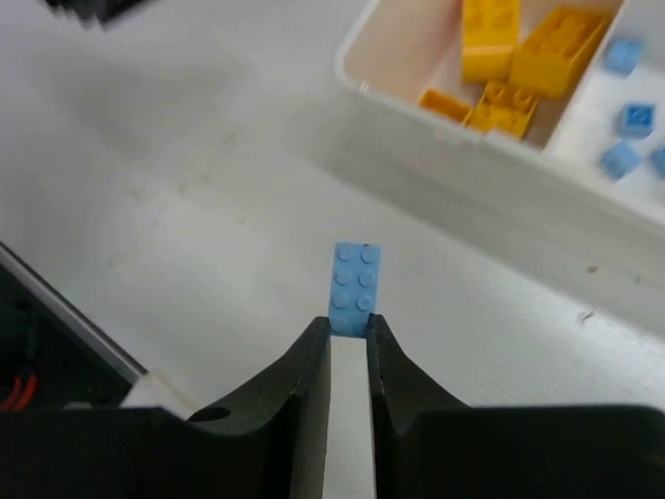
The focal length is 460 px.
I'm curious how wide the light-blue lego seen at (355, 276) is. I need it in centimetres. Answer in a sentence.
The light-blue lego seen at (355, 276) is roughly 1.5 centimetres across.
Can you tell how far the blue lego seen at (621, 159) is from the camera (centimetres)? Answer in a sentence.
The blue lego seen at (621, 159) is at a depth of 24.6 centimetres.
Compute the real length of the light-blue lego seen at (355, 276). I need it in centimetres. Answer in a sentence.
The real-world length of the light-blue lego seen at (355, 276) comes to approximately 3.1 centimetres.
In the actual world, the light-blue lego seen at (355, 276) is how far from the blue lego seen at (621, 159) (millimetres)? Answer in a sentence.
The straight-line distance between the light-blue lego seen at (355, 276) and the blue lego seen at (621, 159) is 182 millimetres.
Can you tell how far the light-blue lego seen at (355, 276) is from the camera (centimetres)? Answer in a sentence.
The distance between the lens and the light-blue lego seen at (355, 276) is 15.1 centimetres.
